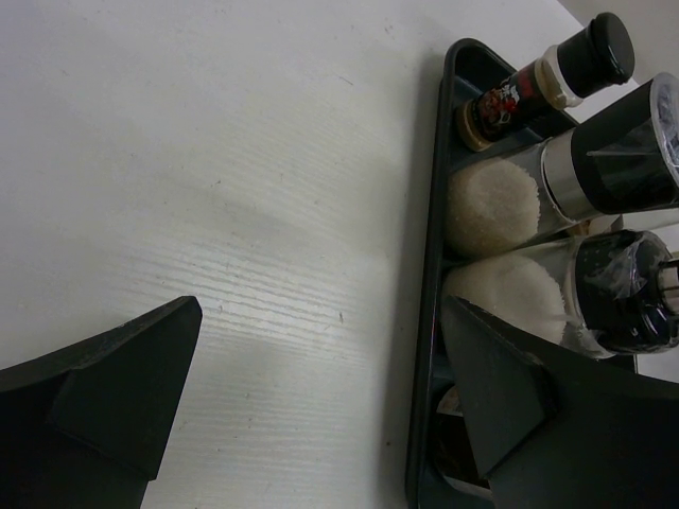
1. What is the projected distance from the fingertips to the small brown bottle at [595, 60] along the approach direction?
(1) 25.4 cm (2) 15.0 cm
2
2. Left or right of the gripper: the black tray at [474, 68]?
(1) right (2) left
1
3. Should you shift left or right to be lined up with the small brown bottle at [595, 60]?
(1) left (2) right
2
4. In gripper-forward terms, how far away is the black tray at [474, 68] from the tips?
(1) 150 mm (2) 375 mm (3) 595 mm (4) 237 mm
4
